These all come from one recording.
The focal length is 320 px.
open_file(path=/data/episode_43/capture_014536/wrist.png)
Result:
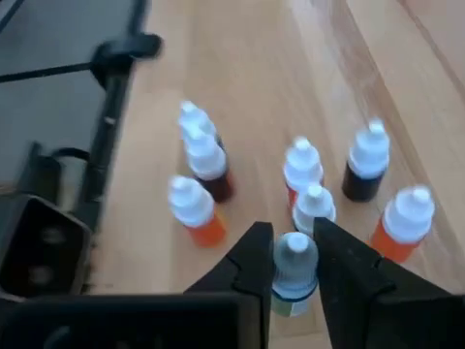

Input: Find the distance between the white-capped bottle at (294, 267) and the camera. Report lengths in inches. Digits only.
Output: 3.5
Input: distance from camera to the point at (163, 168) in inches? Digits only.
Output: 7.8
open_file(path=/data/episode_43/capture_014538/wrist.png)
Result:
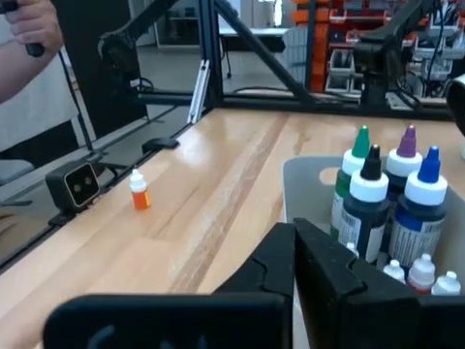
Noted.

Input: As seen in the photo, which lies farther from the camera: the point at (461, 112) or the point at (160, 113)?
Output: point at (160, 113)
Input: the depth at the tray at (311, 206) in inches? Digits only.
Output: 12.6
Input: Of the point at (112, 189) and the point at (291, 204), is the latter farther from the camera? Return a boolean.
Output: False
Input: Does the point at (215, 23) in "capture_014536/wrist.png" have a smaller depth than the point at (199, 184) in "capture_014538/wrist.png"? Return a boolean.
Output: True
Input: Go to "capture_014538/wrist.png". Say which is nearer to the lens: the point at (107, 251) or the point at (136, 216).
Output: point at (107, 251)
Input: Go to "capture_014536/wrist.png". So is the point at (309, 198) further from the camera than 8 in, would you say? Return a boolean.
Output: False
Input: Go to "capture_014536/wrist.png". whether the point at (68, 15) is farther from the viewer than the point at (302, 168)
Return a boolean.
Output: True
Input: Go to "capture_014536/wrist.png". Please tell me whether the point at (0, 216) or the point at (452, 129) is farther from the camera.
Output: point at (452, 129)
